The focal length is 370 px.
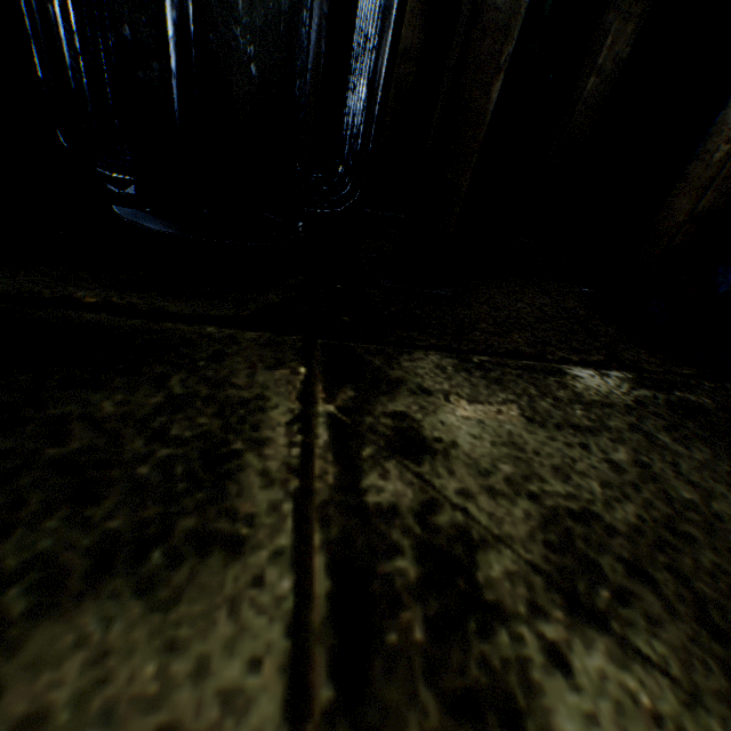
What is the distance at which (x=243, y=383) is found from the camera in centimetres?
163

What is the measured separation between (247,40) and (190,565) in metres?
2.50

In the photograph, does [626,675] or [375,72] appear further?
[375,72]

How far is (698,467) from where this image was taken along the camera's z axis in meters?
1.81

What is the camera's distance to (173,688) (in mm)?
806

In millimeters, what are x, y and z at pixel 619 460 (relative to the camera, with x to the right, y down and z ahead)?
(1201, 451, 1727)

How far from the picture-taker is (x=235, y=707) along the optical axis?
2.63 feet

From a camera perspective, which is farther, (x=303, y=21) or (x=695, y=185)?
(x=695, y=185)

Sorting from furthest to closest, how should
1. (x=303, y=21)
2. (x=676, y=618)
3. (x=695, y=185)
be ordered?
(x=695, y=185)
(x=303, y=21)
(x=676, y=618)

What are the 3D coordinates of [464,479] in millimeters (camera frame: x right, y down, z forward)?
(391, 450, 1447)

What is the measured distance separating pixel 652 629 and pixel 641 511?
0.50 meters

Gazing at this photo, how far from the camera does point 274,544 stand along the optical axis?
1098mm

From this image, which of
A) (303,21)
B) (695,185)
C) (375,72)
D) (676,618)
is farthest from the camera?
(695,185)

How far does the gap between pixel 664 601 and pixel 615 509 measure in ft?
1.10

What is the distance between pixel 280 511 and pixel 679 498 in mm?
1707

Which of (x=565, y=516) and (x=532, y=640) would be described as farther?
(x=565, y=516)

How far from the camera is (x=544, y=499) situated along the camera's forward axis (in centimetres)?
145

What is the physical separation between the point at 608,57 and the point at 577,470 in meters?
4.72

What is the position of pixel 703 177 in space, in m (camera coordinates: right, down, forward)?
(2.55, -1.42, 2.77)

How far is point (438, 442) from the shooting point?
1.58 metres

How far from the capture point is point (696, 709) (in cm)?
97

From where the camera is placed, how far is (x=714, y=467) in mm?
1831

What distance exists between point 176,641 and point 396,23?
539 centimetres
